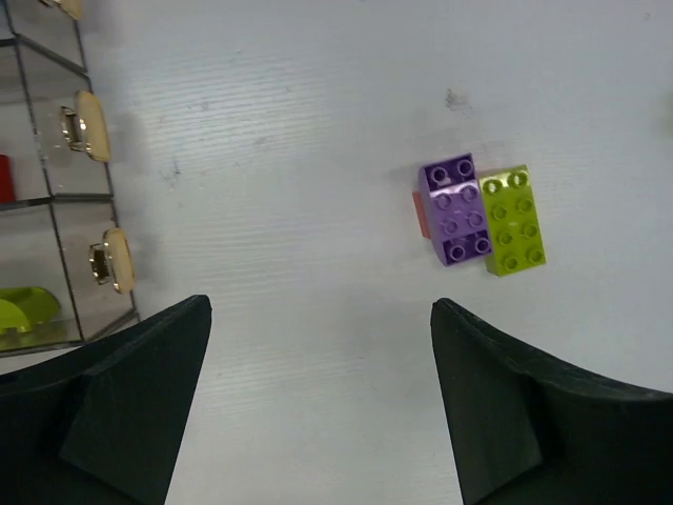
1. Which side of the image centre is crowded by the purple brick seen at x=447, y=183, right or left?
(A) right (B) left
(A)
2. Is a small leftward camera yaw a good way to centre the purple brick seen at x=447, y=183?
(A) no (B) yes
(A)
